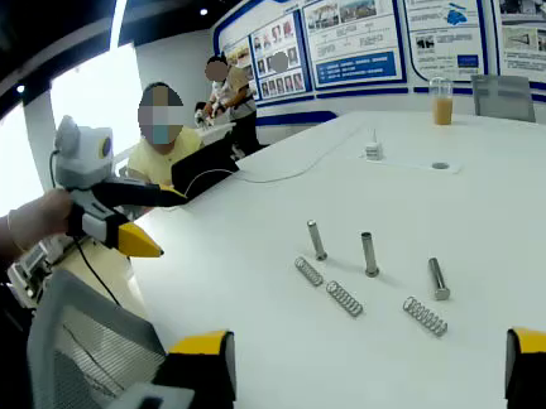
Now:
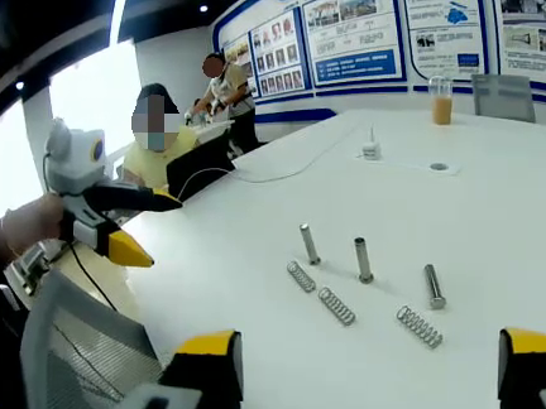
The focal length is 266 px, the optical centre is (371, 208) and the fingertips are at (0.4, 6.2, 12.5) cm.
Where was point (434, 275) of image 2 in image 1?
[437, 268]
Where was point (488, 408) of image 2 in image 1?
[494, 407]
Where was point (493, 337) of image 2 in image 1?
[499, 333]
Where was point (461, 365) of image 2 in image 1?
[466, 352]
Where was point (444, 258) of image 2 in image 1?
[447, 251]
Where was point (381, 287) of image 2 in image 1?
[386, 280]
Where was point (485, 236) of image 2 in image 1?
[487, 231]
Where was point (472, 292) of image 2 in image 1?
[474, 283]
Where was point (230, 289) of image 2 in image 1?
[234, 287]
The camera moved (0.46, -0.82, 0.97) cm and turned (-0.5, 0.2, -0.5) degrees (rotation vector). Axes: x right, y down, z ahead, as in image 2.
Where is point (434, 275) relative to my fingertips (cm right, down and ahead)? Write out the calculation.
Match in image 1: (437, 268)
Lens distortion: small
Corrected for the turn = (437, 268) rotated by (0.5, -0.2, 0.5) degrees = (435, 266)
Disparity in y = 266 - 275 = -9 px, too small to triangulate
Depth ~ 28.3 cm
Right of the camera ~ 6.9 cm
Down from the camera ~ 7.4 cm
Offset = (right, down, depth) - fingertips = (6.9, 7.4, 28.3) - (0.4, 6.2, 12.5) = (6.5, 1.2, 15.8) cm
If I closed now, would that point be between the fingertips? no
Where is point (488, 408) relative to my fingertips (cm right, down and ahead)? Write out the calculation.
Match in image 1: (494, 407)
Lens distortion: too large to triangulate
Depth ~ 15.3 cm
Right of the camera ~ 9.4 cm
Down from the camera ~ 16.0 cm
Offset = (right, down, depth) - fingertips = (9.4, 16.0, 15.3) - (0.4, 6.2, 12.5) = (9.0, 9.8, 2.8) cm
If I closed now, would that point be between the fingertips? no
